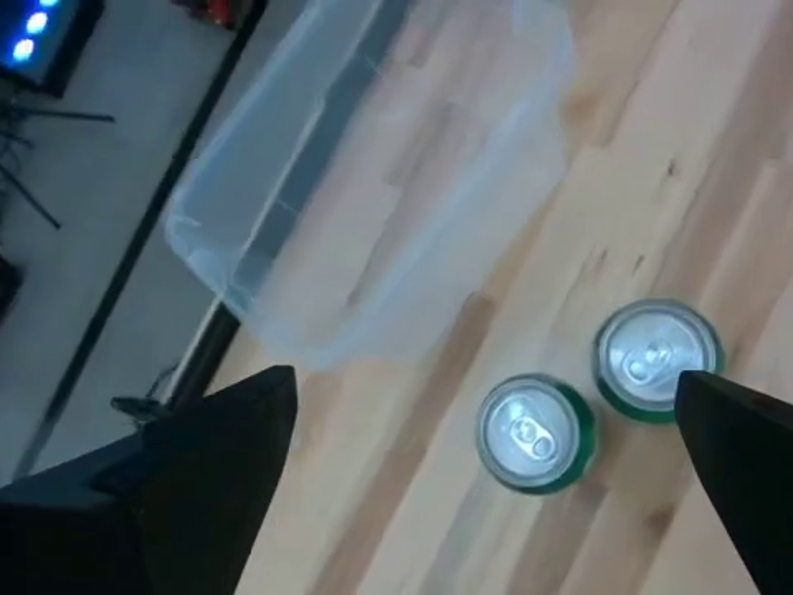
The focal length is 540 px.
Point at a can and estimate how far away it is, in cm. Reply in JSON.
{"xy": [537, 423], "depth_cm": 27.5}
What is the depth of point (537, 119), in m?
0.318
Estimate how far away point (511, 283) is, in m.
0.425
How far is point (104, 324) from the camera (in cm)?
186.0
